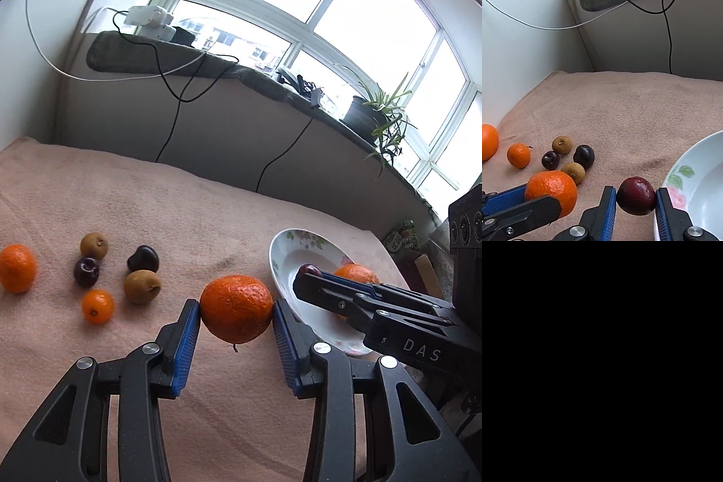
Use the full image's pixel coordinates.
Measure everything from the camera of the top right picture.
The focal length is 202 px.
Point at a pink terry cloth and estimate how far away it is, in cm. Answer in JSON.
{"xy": [665, 106], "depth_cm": 27.6}
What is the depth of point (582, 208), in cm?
19.9
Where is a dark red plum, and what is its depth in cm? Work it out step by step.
Location: (636, 196)
Edge pixels: (636, 176), (636, 215)
Apparent size = 215 - 176 = 39 px
Actual size: about 2.3 cm
Distance from the camera = focal length * actual size / apparent size = 202 * 2.3 / 39 = 11.9 cm
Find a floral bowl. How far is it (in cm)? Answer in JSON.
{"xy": [714, 145], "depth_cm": 17.9}
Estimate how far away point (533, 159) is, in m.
0.27
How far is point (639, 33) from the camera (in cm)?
42.6
